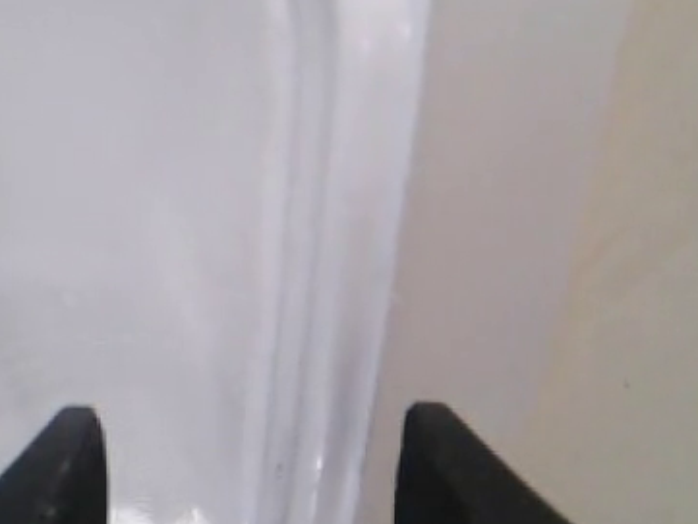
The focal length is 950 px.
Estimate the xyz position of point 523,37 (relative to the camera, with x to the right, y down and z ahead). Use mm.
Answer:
(28, -36, 155)

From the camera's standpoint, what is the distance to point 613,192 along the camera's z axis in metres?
0.153

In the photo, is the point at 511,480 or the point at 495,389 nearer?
the point at 511,480

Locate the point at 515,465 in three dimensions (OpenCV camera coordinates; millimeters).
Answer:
(31, 39, 189)

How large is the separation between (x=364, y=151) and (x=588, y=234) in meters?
0.064

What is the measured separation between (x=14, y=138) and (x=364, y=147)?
0.087m

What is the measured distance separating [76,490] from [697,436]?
10.1 centimetres

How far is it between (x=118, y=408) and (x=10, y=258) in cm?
3.7

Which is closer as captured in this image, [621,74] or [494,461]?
[494,461]

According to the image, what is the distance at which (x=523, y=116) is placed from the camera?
0.160 m

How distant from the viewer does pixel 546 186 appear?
161 millimetres

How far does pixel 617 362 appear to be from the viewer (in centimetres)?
16.3

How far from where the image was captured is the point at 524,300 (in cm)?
17.2

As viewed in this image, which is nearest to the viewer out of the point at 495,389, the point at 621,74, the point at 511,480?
the point at 511,480

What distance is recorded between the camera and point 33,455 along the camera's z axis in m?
0.099

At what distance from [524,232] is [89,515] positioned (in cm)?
9.2

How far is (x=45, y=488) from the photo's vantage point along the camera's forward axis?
92 mm

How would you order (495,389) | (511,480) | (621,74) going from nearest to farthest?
(511,480), (621,74), (495,389)

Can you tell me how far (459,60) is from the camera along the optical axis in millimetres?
164

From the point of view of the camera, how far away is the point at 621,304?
0.159m

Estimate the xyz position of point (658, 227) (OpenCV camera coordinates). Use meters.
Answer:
(0.046, -0.005, 0.149)
